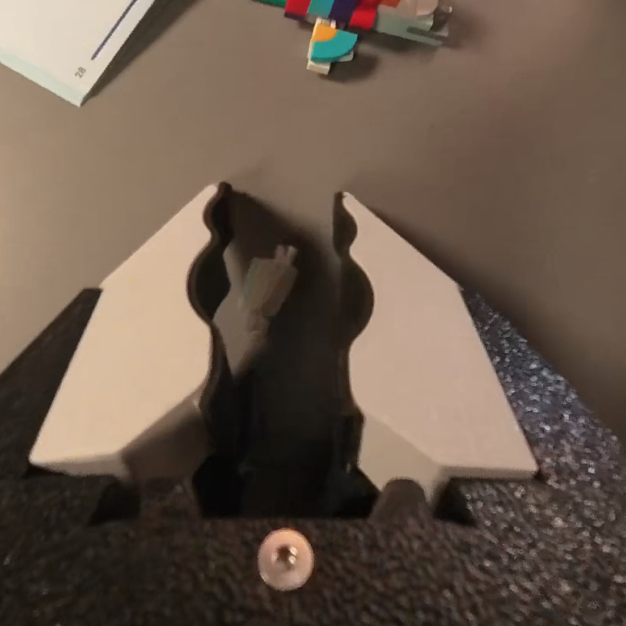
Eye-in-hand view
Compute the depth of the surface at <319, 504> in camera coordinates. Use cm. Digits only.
14.4
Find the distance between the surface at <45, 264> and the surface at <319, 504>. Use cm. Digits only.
10.9
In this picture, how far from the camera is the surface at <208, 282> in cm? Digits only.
10.1
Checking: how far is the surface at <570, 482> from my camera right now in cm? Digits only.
6.8
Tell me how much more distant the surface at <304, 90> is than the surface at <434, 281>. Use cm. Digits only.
6.0
